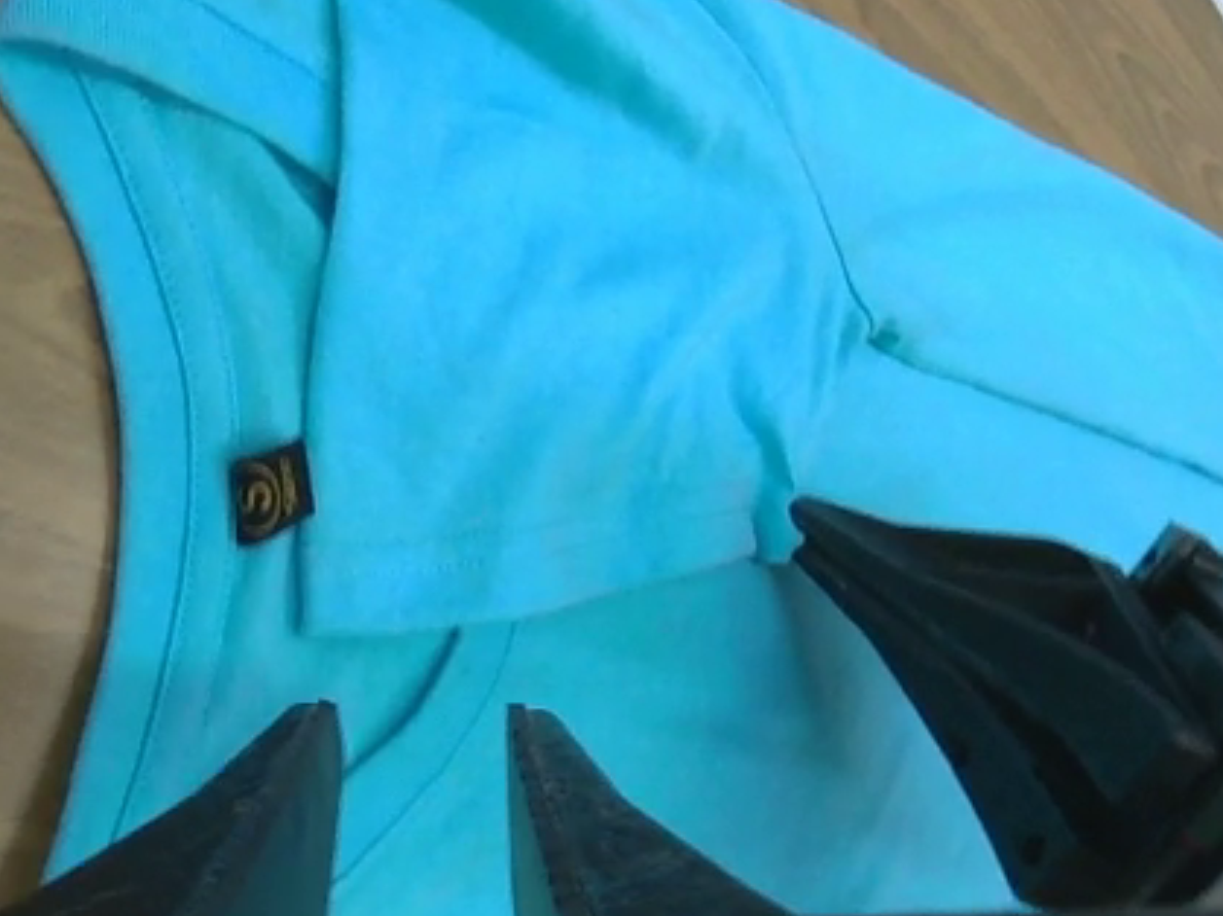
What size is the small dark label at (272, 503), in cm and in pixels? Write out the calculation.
True size ≈ 1.5 cm
Endpoints: (265, 453), (277, 533)
Apparent size = √((277 − 265)² + (533 − 453)²) = 81 px
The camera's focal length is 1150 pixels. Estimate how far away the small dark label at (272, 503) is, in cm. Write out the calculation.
Depth = focal length × true size ÷ apparent size = 1150 × 1.5 ÷ 81 = 21.3 cm
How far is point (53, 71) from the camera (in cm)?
18.8
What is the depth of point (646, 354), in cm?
27.1
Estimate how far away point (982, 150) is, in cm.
36.2
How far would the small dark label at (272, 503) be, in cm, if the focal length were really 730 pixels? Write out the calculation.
Depth = focal length × true size ÷ apparent size = 730 × 1.5 ÷ 81 = 13.5 cm
